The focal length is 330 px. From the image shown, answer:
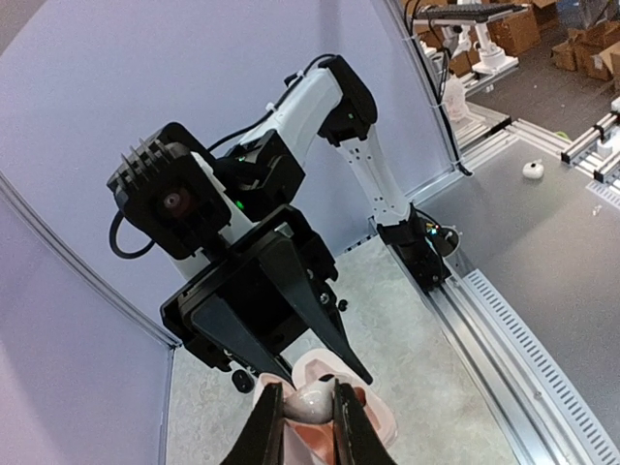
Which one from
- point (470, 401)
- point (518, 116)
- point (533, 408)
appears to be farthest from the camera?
point (518, 116)

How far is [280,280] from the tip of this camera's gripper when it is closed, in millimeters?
69

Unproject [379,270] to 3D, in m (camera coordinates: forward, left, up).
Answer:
(0.738, -0.164, -0.098)

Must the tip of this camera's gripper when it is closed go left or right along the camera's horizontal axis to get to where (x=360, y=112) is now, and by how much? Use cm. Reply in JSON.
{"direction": "right", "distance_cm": 7.7}

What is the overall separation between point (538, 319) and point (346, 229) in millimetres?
543

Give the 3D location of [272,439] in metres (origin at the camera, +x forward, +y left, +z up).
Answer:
(0.067, 0.008, -0.050)

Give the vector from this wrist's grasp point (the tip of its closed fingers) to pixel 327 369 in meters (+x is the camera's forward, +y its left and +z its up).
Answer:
(0.026, -0.008, -0.002)

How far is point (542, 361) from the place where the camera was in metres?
0.397

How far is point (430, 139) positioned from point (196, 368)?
0.871 m

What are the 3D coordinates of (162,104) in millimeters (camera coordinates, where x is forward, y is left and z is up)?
(634, 314, 267)

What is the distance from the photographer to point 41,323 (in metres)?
0.572

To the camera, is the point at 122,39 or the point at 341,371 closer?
the point at 341,371

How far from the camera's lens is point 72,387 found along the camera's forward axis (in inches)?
21.76

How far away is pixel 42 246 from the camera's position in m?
0.685

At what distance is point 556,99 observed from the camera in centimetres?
195.4

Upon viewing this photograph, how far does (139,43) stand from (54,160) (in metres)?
0.356

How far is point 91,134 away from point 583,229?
1076 millimetres

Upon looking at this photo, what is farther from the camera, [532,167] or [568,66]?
[568,66]

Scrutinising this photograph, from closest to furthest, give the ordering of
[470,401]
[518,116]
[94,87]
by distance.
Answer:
[470,401] < [94,87] < [518,116]

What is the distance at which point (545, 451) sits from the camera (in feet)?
0.987

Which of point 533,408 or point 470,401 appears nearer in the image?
point 533,408

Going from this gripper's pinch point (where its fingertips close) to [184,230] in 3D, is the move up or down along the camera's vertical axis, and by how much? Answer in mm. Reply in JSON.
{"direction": "up", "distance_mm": 52}

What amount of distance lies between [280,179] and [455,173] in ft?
2.313

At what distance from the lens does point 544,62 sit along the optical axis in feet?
7.912

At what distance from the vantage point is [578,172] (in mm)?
586

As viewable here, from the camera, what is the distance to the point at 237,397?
671 millimetres

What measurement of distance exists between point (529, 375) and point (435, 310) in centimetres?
22.4
